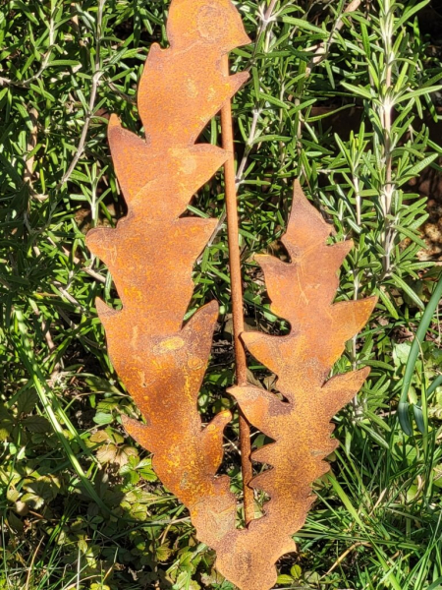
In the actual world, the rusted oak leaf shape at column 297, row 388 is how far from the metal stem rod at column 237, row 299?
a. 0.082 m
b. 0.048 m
a.
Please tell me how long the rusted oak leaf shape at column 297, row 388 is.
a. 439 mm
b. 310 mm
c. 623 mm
b.
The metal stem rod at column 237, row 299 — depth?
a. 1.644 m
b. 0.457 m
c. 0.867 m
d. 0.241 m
c.
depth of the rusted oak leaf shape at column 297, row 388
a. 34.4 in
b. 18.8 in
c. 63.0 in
a.
